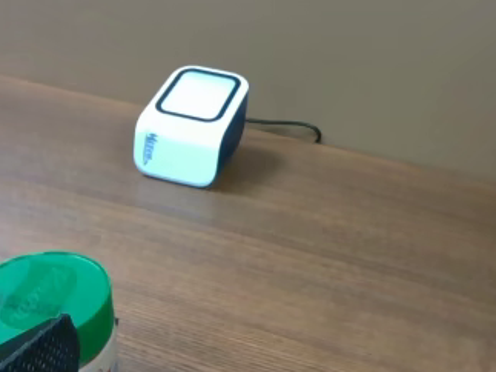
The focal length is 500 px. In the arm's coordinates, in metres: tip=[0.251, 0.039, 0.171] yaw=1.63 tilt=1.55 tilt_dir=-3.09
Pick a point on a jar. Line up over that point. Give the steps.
Jar: pixel (43, 285)
Spot straight below the gripper: below the picture
Gap right in the picture ≈ -0.118 m
Gap up in the picture ≈ 0.116 m
Picture right, in the arm's axes = (cos(yaw), sin(yaw)) = (cos(1.63), sin(1.63)) = (-0.059, 0.998)
Picture up, in the arm's axes = (-sin(yaw), cos(yaw)) = (-0.998, -0.059)
Move = gap right · picture right + gap up · picture up = -0.118 · (-0.059, 0.998) + 0.116 · (-0.998, -0.059) = (-0.109, -0.125) m
Target = tip + move = (0.251, 0.039) + (-0.109, -0.125) = (0.142, -0.086) m
Length of the move = √((-0.109)² + (-0.125)²) = 0.166 m
Lined up before the move (within 0.02 m)? 0.166 ≥ 0.02, so no
